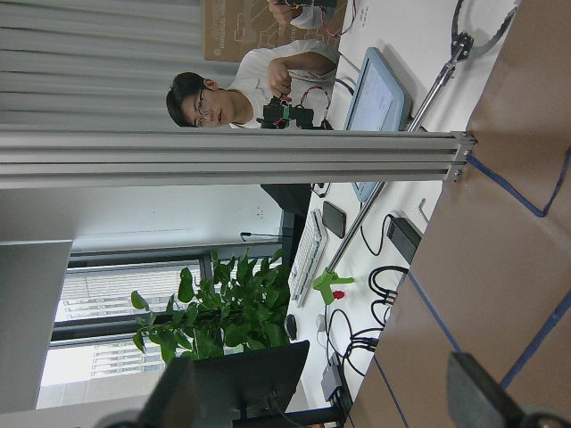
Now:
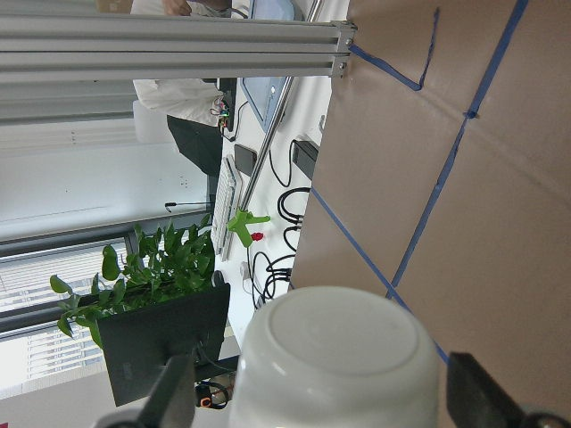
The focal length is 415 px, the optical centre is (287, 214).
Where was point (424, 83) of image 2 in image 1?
[548, 212]
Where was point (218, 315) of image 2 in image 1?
[292, 370]
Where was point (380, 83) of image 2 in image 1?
[498, 198]
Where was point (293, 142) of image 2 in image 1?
[389, 216]
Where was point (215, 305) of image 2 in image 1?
[293, 360]
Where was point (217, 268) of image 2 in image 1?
[290, 312]
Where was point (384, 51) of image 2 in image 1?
[505, 169]
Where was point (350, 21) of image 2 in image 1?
[470, 133]
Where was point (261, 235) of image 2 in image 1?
[343, 294]
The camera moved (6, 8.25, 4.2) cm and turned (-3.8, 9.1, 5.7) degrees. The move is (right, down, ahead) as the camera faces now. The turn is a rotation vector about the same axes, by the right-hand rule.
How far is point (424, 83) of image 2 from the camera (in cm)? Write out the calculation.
Match in image 1: (548, 212)
Lens distortion: small
Without the rotation = (548, 212) rotated by (3.8, -9.1, -5.7) degrees = (462, 165)
Shift in y = 165 - 83 = 82 px
Pixels from centre = 165 - 214 = -49 px
Depth = (focal length * move down - pixels from centre * move ahead) / shift = (415 * 8.25 - (-49) * 4.2) / 82 = (3423.75 - (-205.8)) / 82 = 3629.55 / 82 = 44.3 cm
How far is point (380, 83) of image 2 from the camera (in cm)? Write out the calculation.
Match in image 1: (498, 198)
Lens distortion: small
Without the rotation = (498, 198) rotated by (3.8, -9.1, -5.7) degrees = (418, 156)
Shift in y = 156 - 83 = 73 px
Pixels from centre = 156 - 214 = -58 px
Depth = (focal length * move down - pixels from centre * move ahead) / shift = (415 * 8.25 - (-58) * 4.2) / 73 = (3423.75 - (-243.6)) / 73 = 3667.35 / 73 = 50.2 cm
